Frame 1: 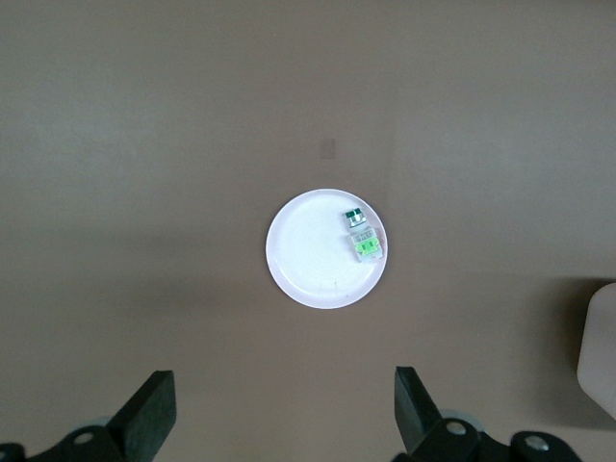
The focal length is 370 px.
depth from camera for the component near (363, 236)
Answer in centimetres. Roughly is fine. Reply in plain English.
I'd say 55 cm.
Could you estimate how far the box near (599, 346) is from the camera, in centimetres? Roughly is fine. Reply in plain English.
It's about 54 cm away.
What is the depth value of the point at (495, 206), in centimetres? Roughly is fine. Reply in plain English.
57 cm or so.
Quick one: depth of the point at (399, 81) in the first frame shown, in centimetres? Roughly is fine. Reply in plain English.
Depth: 55 cm.
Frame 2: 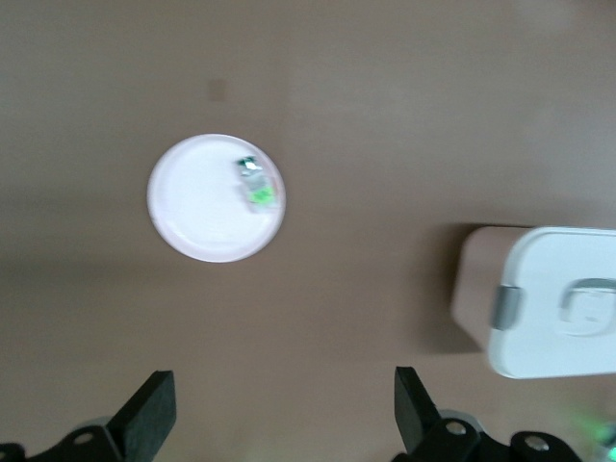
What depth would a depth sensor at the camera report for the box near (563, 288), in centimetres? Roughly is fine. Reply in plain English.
Approximately 54 cm.
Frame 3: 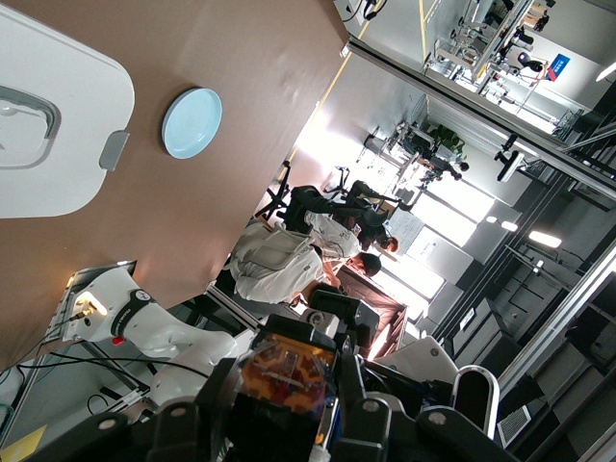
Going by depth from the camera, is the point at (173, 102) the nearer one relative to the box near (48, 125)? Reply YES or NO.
NO
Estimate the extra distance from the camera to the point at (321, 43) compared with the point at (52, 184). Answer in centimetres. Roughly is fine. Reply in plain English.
Estimated 73 cm.
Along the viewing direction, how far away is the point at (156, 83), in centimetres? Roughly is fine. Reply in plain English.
The point at (156, 83) sits about 75 cm away.
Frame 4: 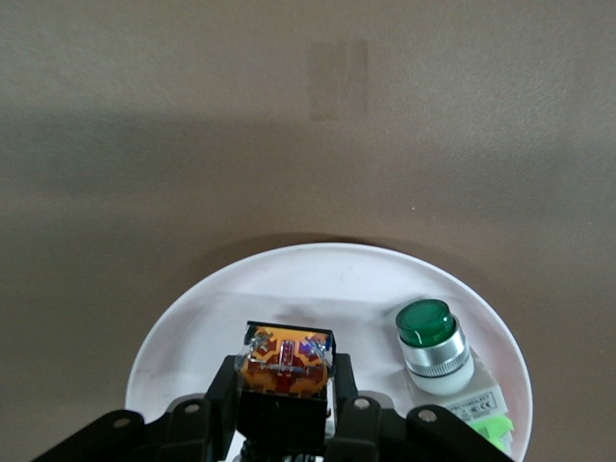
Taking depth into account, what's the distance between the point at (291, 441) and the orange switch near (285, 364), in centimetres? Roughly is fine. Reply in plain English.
roughly 3 cm
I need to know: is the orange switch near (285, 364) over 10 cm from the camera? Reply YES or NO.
YES
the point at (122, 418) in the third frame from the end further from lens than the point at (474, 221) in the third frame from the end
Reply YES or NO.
NO
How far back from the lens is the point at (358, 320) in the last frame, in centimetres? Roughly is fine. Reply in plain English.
Maybe 17 cm.
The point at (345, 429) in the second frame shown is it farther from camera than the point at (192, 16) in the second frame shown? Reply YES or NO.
YES
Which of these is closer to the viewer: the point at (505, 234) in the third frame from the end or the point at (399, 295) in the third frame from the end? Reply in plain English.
Closer: the point at (505, 234) in the third frame from the end
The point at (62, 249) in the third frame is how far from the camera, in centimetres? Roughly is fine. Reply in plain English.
80 cm, roughly.
